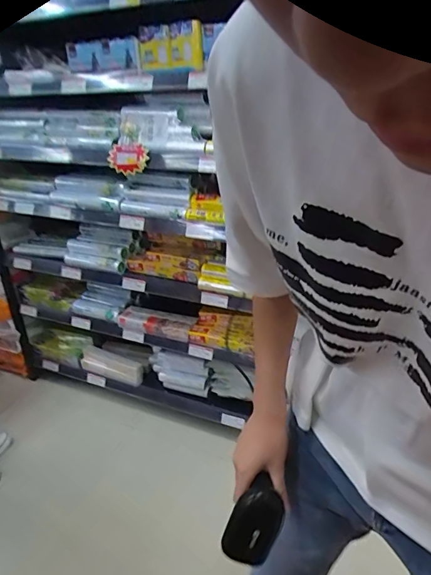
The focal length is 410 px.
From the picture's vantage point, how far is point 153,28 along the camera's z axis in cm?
113.0

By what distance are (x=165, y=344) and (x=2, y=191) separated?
0.899m

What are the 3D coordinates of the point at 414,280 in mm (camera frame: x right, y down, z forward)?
(138, -5, 281)

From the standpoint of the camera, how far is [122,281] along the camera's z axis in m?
1.488

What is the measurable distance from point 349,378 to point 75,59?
1276mm

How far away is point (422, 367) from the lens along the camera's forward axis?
331mm

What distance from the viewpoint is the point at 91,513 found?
4.346 ft

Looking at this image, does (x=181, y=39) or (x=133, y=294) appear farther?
(x=133, y=294)

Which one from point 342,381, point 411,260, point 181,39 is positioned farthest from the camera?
point 181,39

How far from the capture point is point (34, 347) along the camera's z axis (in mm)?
1953

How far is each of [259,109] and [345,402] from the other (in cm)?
33.7

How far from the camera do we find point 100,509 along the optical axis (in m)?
1.353

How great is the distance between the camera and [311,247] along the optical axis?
0.991 feet

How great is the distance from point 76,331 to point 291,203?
181.2cm

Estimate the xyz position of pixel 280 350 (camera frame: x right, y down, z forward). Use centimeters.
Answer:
(8.8, 8.5, 54.5)

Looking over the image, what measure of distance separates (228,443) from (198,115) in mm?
1182

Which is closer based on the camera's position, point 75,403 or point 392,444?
point 392,444

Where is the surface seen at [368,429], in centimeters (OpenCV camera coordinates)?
(16.2, 15.0, 43.0)

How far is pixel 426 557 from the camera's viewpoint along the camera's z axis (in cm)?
45.4

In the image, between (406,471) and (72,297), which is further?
(72,297)

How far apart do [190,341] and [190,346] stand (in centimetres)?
2.1

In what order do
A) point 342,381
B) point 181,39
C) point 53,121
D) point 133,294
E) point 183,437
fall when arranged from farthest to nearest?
point 133,294 → point 183,437 → point 53,121 → point 181,39 → point 342,381

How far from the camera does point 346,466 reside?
49.7 cm
